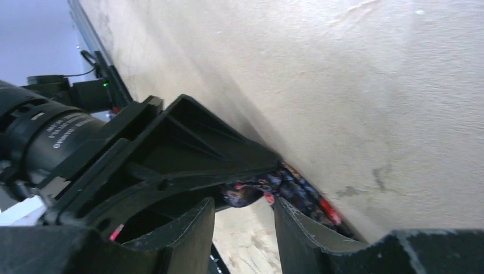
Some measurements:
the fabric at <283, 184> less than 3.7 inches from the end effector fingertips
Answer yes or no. Yes.
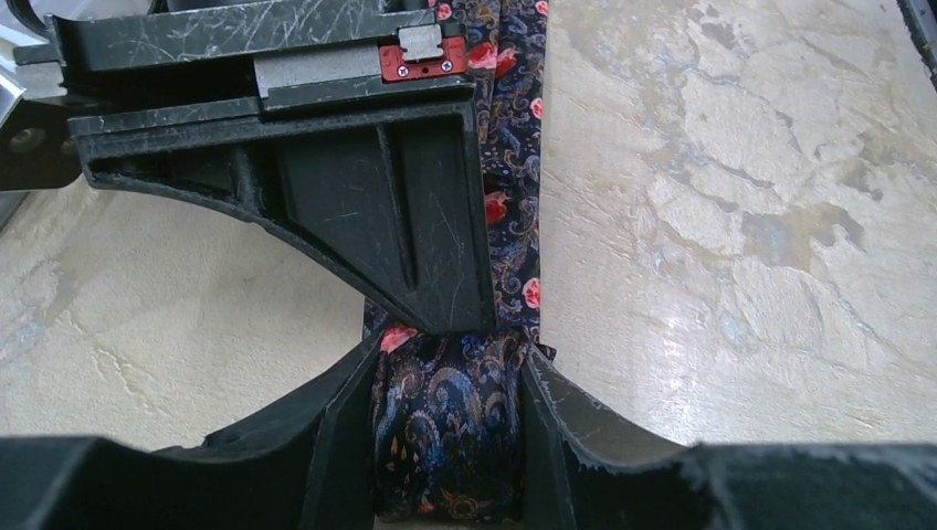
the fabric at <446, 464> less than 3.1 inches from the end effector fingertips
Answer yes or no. Yes.
